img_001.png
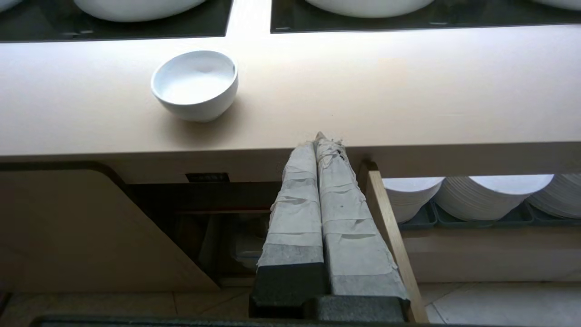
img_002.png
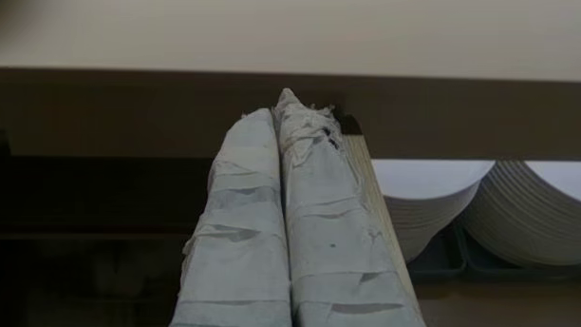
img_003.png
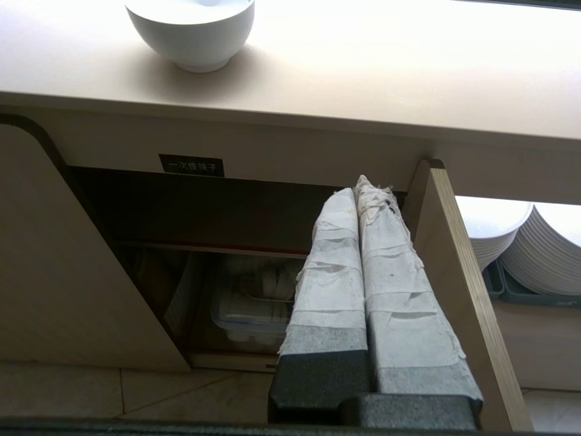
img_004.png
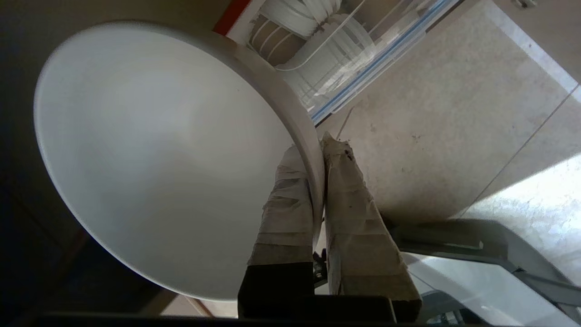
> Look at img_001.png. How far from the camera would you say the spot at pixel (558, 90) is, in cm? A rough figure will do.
44
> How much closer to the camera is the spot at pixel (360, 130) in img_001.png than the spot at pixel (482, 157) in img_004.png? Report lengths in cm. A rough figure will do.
19
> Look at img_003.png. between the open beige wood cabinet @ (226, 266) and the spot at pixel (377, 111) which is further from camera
open beige wood cabinet @ (226, 266)
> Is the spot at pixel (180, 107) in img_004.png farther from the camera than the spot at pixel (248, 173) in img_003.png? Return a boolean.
False
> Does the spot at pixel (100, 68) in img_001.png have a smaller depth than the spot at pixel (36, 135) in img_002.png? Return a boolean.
False
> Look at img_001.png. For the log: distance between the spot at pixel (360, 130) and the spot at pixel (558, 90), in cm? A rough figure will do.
32
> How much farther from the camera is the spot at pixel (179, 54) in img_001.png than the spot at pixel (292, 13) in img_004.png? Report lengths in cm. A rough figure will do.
9
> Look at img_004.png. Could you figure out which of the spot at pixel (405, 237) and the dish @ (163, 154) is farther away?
spot at pixel (405, 237)
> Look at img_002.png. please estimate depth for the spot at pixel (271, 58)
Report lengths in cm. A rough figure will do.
34
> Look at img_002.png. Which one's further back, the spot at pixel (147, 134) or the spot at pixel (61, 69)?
spot at pixel (147, 134)
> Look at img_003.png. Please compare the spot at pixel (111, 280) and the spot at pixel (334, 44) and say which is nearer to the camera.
spot at pixel (334, 44)
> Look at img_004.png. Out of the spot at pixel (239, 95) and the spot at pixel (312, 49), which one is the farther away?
spot at pixel (312, 49)
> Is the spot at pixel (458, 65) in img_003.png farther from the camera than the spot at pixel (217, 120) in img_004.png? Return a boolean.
True
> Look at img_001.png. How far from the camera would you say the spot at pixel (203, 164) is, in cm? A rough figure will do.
40
